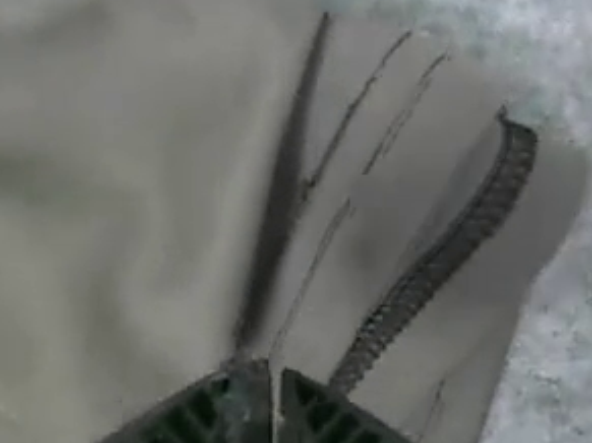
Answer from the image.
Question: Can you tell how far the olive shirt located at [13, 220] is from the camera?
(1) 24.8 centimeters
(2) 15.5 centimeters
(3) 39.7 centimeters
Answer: 2

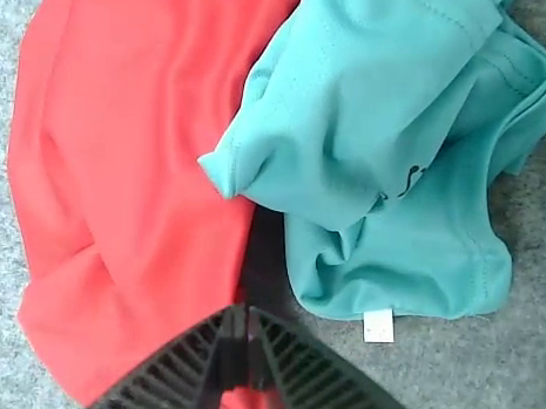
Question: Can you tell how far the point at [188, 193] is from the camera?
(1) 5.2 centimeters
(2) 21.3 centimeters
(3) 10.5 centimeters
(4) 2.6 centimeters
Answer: 2

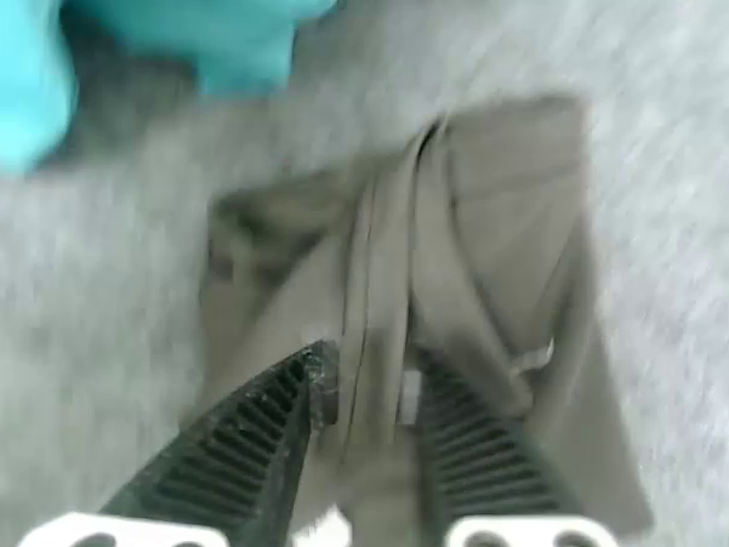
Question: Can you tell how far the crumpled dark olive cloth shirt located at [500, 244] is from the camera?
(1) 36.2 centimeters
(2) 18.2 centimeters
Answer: 2

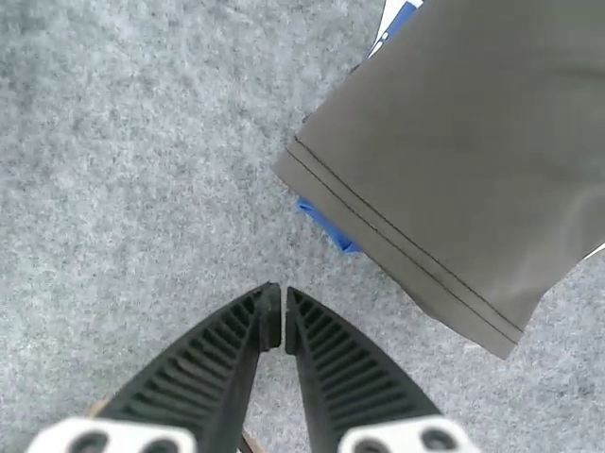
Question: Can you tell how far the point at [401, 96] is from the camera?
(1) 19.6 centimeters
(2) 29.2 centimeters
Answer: 1

